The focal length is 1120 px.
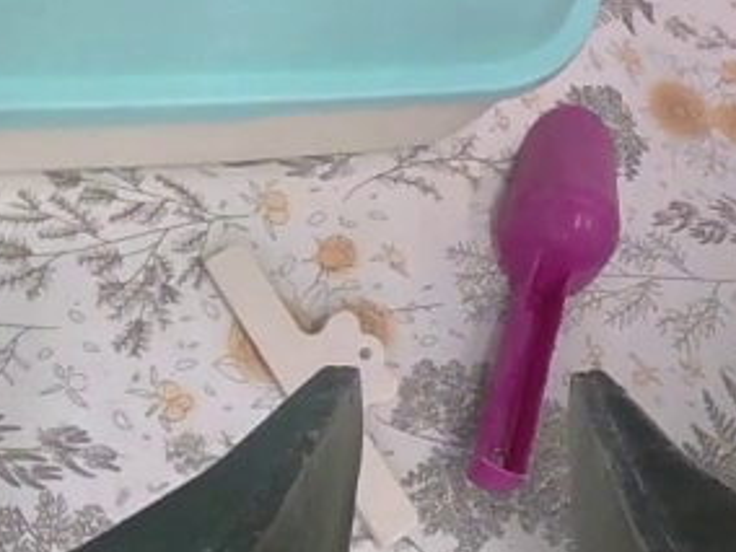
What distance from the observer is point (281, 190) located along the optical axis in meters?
0.537

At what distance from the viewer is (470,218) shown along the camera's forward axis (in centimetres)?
56.1

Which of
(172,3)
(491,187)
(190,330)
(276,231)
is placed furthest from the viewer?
(491,187)

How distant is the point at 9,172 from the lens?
1.643 feet

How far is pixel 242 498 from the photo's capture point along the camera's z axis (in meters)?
0.100

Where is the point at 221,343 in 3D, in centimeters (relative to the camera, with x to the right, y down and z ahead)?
(-6.2, 2.9, 49.7)

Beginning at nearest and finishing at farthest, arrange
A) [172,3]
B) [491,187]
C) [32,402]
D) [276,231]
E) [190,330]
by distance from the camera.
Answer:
[172,3]
[32,402]
[190,330]
[276,231]
[491,187]

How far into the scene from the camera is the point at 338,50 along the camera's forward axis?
0.444 m

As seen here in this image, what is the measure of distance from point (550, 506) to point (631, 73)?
0.267m

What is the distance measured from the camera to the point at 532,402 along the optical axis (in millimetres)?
499

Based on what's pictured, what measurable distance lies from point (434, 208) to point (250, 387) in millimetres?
135

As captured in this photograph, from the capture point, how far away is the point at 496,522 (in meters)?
0.497

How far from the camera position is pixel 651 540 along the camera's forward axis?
87 millimetres

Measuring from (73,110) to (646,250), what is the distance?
12.13 inches

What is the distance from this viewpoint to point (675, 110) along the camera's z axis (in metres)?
0.635

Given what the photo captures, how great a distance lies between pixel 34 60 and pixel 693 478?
0.354 metres

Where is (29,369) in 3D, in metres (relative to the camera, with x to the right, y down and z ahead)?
(-0.136, 0.038, 0.469)

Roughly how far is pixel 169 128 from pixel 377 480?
0.171 metres

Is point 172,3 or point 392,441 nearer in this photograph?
point 172,3

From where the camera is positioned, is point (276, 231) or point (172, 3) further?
point (276, 231)

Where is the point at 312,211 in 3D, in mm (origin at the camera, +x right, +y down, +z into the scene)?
(-25, -31, 537)

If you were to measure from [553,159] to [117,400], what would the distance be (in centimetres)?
24.1

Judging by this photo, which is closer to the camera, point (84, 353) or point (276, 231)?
point (84, 353)
